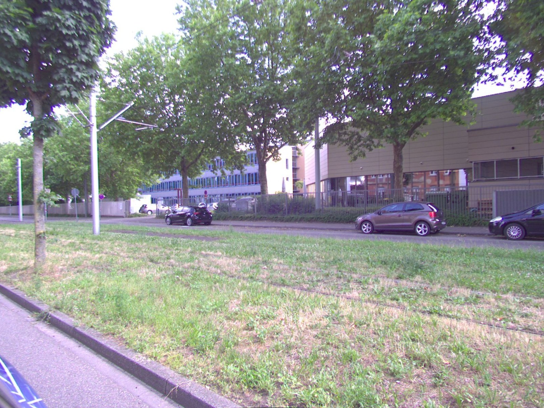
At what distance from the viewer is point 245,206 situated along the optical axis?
29.6 metres

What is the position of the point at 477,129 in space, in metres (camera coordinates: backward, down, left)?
(-19.10, -4.10, -11.66)

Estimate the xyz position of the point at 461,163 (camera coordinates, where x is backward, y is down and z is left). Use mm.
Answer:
(-23617, -2755, -13290)

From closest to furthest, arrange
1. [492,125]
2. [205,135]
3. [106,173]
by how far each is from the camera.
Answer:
[492,125], [205,135], [106,173]

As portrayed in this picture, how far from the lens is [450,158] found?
949 inches

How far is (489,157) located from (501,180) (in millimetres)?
1409

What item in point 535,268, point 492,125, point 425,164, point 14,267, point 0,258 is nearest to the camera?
point 535,268

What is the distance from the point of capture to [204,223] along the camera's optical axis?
24.6 metres

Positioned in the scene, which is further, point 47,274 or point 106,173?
point 106,173

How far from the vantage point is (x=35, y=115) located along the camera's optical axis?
7.13m

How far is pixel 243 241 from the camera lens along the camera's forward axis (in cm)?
1235

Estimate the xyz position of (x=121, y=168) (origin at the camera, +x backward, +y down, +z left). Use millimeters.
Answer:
(-43092, -4421, 18947)

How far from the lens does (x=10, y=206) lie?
7679 cm

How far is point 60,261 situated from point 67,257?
2.92ft

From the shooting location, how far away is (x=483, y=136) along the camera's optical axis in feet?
62.1

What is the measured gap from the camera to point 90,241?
545 inches

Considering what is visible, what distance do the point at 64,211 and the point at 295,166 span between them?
129 ft

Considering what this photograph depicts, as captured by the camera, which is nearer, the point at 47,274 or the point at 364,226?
the point at 47,274

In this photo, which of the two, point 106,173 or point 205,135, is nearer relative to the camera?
point 205,135

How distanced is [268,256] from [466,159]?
20694mm

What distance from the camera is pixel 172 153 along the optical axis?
37511mm

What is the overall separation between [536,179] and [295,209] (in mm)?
14203

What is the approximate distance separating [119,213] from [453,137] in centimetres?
3627
